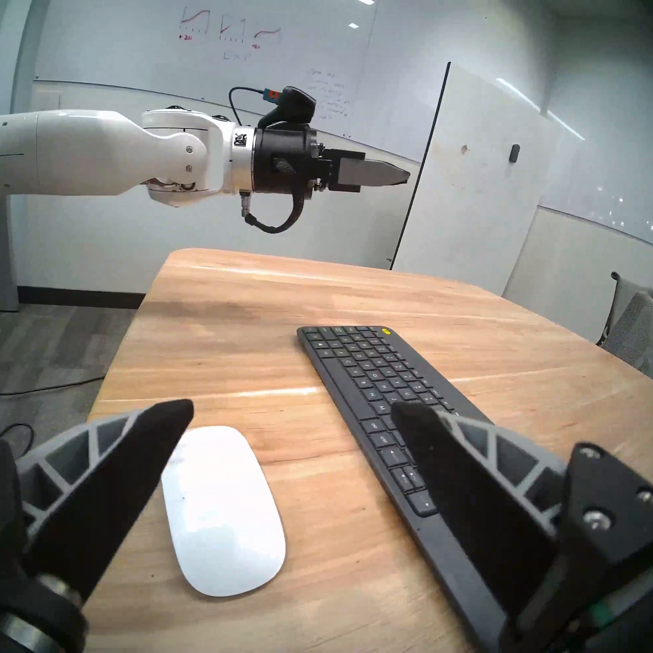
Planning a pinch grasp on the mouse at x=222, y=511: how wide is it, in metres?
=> Looks like 0.058 m.
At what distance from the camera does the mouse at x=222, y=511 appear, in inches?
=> The depth is 6.4 in.
